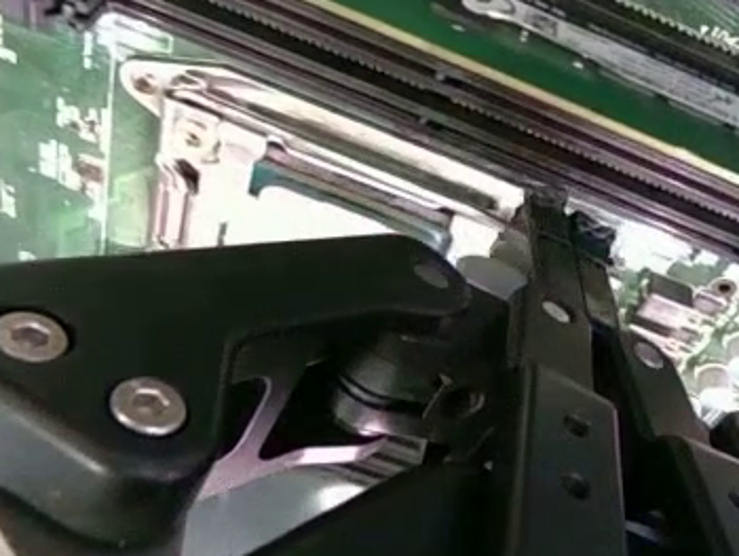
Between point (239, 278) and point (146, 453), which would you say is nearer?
point (146, 453)

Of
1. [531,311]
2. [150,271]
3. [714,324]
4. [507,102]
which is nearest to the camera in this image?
[150,271]

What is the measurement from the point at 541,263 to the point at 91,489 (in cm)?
8.3

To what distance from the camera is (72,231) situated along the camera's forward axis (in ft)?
0.688

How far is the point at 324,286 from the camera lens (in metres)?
0.101

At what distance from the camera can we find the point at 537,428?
0.084 meters

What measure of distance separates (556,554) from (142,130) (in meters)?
0.140

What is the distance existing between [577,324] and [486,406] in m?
0.021

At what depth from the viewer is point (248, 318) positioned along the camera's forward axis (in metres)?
0.090

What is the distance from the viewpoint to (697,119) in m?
0.122

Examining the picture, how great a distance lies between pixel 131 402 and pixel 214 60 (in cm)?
10.6

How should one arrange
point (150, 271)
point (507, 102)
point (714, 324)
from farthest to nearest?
point (714, 324) > point (507, 102) > point (150, 271)

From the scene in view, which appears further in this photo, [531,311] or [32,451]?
[531,311]

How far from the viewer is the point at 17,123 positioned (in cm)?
19.0

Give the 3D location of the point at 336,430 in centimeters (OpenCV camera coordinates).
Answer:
(-0.4, 2.0, 10.9)

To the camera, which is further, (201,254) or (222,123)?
(222,123)

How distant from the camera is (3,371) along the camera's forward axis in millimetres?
72

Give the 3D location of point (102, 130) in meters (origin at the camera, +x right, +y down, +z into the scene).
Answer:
(-0.055, -0.031, 0.185)

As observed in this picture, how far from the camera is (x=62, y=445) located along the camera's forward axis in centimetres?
6.9

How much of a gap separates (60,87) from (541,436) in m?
0.137

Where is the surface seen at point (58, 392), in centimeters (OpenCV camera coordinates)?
(-2.5, 0.9, 7.2)

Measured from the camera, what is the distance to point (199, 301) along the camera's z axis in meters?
0.090

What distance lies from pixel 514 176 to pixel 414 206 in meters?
0.022
